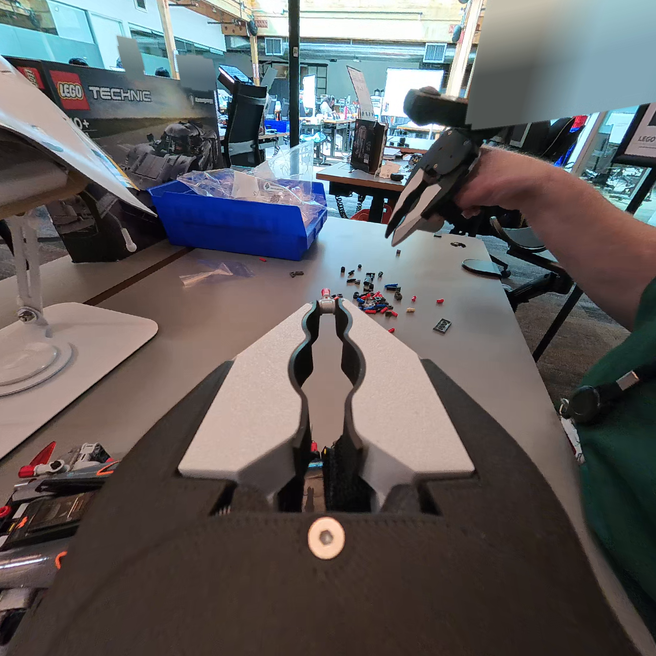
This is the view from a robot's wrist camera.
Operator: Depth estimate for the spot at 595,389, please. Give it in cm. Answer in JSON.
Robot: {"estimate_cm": 24.9}
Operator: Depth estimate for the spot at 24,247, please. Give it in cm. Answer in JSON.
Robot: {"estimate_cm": 30.3}
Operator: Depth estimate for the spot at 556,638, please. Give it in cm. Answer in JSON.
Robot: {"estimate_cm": 3.8}
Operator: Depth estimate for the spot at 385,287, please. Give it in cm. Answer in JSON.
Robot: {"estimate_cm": 49.8}
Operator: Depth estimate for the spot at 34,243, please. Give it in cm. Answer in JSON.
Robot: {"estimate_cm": 30.3}
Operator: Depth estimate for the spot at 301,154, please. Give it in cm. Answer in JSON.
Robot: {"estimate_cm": 61.7}
